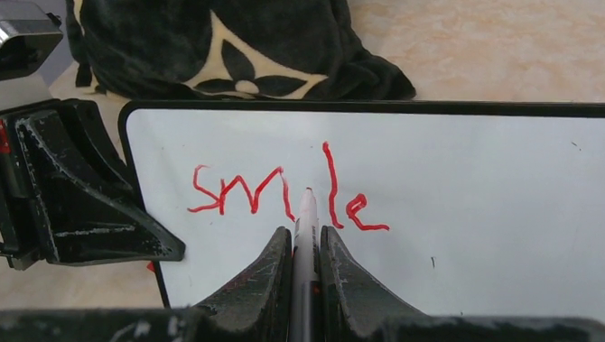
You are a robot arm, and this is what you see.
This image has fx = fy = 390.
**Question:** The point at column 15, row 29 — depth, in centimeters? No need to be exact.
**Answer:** roughly 22 centimeters

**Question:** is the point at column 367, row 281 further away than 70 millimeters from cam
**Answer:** yep

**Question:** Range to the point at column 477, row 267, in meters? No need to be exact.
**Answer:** roughly 0.20 meters

